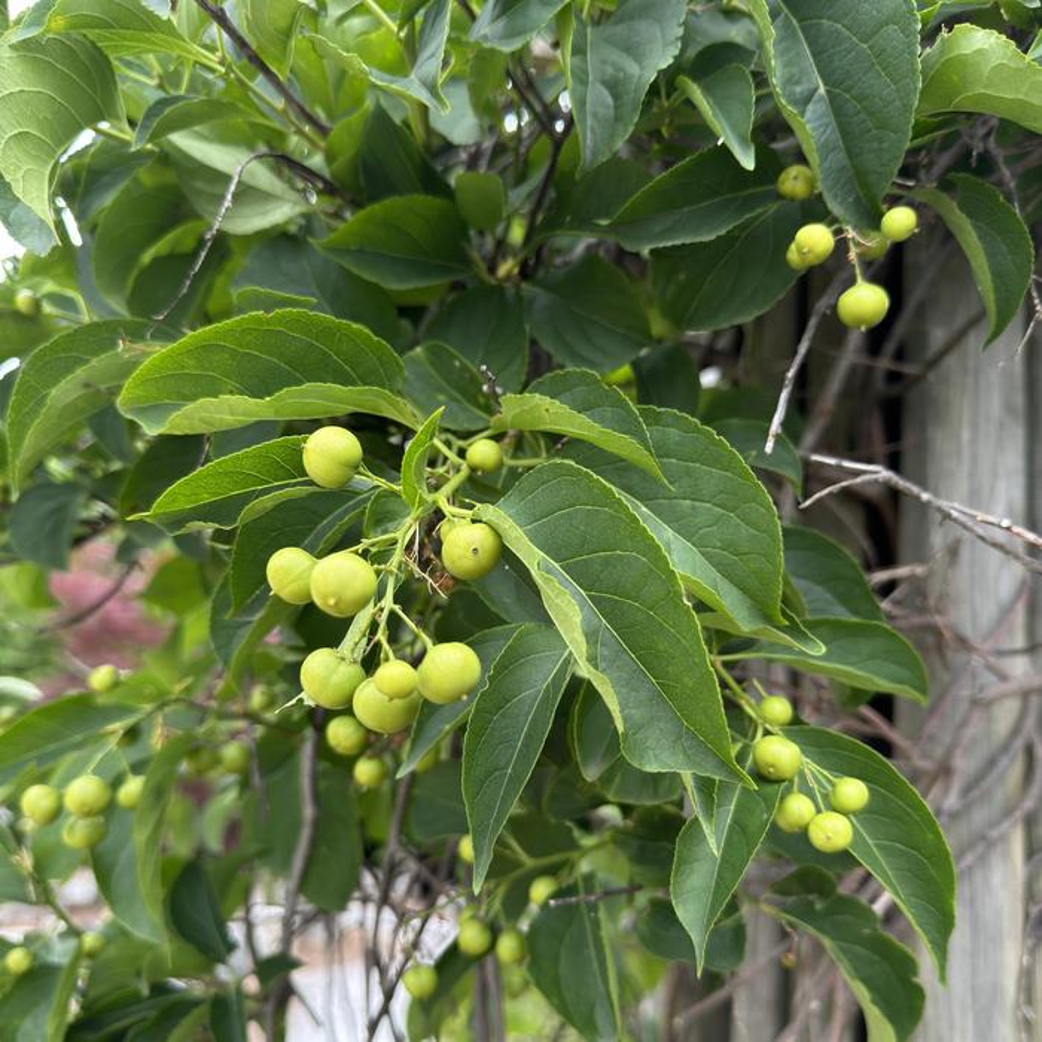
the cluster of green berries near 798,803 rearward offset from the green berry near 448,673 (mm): 34
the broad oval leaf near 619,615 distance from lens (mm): 191
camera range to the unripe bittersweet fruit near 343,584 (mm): 192
